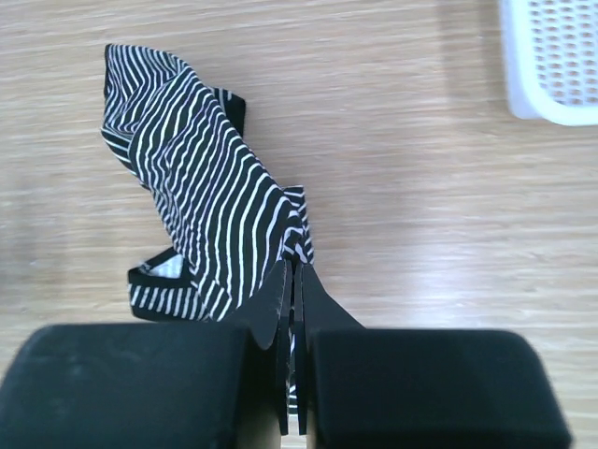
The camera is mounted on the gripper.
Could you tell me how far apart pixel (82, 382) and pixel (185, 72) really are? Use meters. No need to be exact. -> 0.36m
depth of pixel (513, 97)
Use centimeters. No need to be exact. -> 36cm
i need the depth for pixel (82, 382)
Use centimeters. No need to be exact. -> 3cm
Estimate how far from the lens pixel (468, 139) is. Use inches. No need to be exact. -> 15in
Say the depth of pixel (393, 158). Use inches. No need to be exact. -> 15in
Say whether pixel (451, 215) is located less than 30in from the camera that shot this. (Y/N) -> Y
